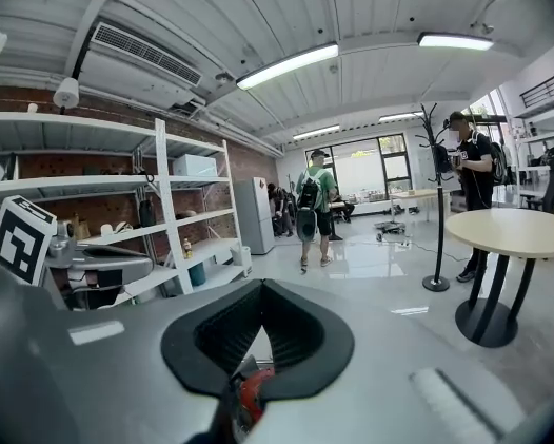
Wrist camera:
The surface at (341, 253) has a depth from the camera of 2.54 meters.
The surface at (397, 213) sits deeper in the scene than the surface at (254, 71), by 2.95 meters.
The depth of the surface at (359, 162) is 4.52 meters.
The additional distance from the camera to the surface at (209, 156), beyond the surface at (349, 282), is 0.40 meters.
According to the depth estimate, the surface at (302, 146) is 4.87 meters from the camera.
